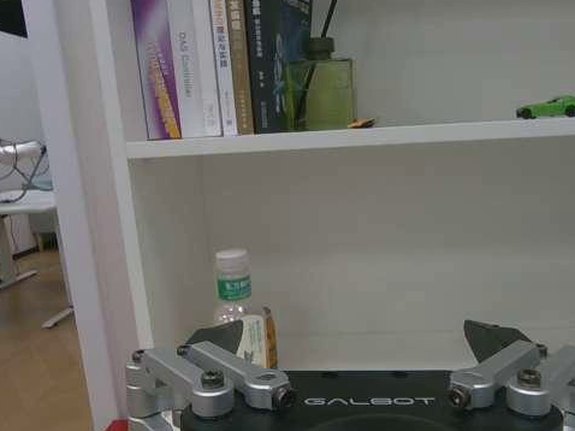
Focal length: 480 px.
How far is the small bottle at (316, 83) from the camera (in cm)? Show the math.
Real size ≈ 8.7 cm
Edges: (286, 85), (352, 82)
Size in pixels = √((352 − 286)² + (85 − 82)²) = 66 px
Distance = focal length × real size ÷ size in pixels = 480 × 8.7 ÷ 66 = 63.3 cm
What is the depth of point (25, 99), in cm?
454.6
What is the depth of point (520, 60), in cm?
70.7
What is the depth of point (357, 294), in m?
0.797
